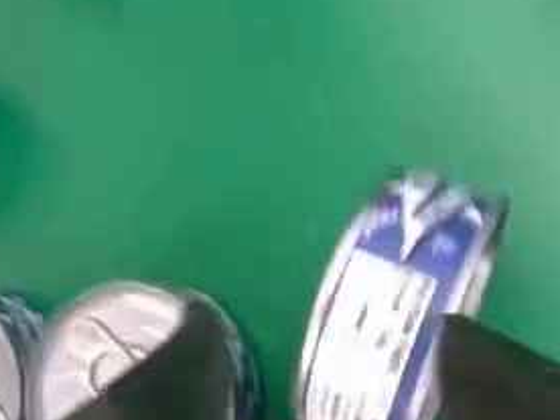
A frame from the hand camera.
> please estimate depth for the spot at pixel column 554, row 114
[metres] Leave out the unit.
0.228
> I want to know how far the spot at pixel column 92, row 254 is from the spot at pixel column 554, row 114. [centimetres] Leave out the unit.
19.0
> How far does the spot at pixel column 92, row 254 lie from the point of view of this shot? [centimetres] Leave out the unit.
27.9
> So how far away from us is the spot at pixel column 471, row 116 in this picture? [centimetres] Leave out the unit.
23.7
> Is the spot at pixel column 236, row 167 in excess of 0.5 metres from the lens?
nope
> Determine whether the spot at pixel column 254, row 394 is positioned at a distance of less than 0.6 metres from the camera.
yep
